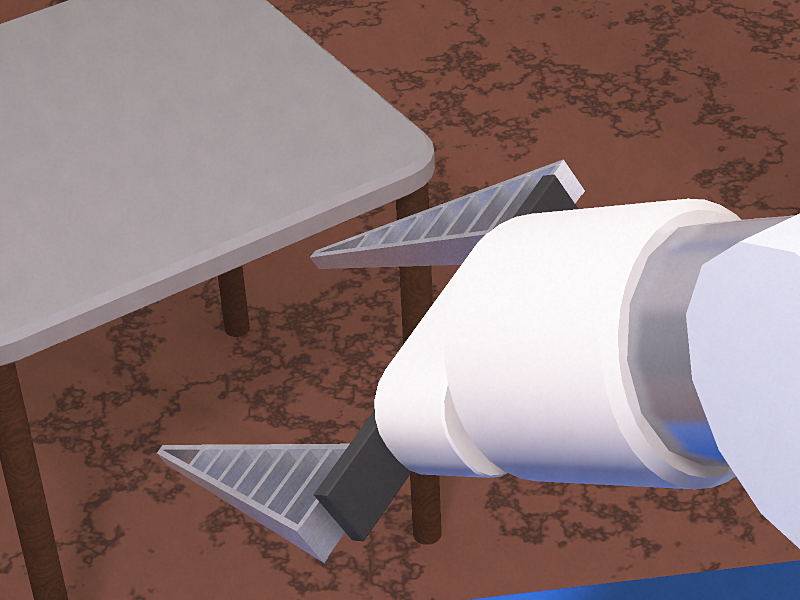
The camera sees the spot at pixel 245,461 at a depth of 57.8 centimetres.
The spot at pixel 542,496 is at a depth of 192.9 centimetres.
Checking the spot at pixel 735,206 against the spot at pixel 545,173, the farther from the camera turns out to be the spot at pixel 735,206.
As for the spot at pixel 301,583 and the spot at pixel 562,405, the farther away is the spot at pixel 301,583.
The camera sees the spot at pixel 727,232 at a depth of 46.6 centimetres.
